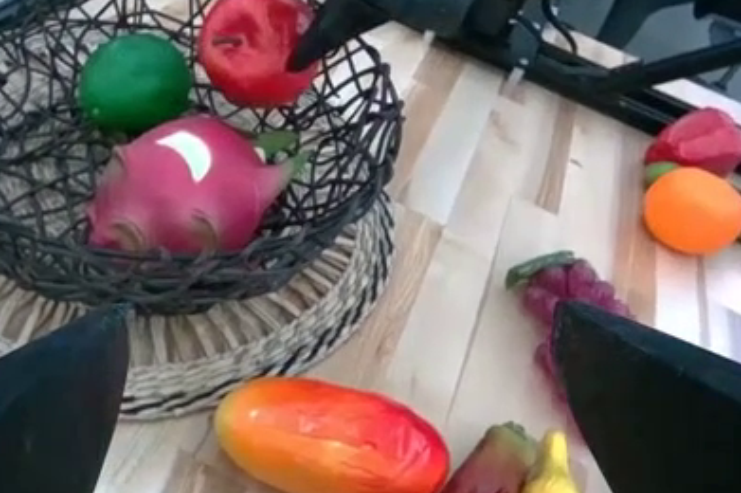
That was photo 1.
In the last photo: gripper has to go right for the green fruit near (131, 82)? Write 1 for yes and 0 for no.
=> 0
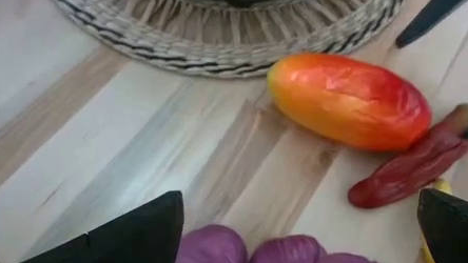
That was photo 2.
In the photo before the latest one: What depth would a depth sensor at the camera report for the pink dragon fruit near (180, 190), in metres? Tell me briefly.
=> It's about 0.314 metres away.
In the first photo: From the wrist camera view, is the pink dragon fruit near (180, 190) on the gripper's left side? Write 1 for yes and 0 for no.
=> 1
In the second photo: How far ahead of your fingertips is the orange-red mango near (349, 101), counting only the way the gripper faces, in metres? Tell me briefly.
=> 0.124 metres forward.
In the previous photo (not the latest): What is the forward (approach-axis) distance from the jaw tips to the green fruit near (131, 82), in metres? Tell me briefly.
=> Something like 0.331 metres.
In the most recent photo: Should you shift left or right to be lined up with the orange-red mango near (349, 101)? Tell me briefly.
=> Right!
